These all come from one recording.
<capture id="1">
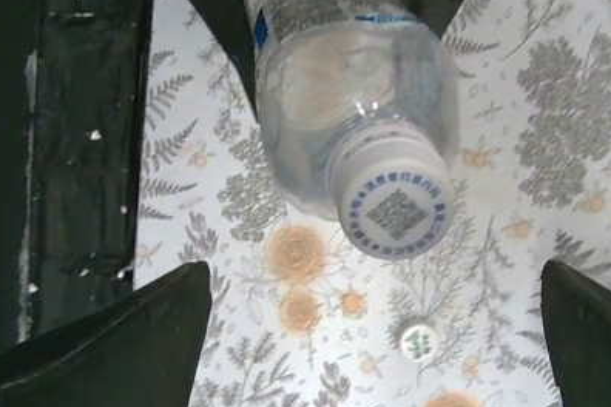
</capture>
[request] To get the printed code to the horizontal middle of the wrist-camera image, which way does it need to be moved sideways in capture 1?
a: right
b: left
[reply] b
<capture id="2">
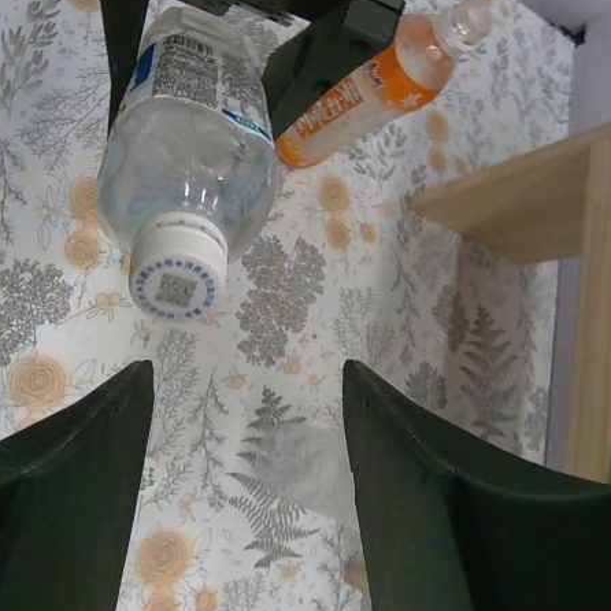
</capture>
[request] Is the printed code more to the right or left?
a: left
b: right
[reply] a
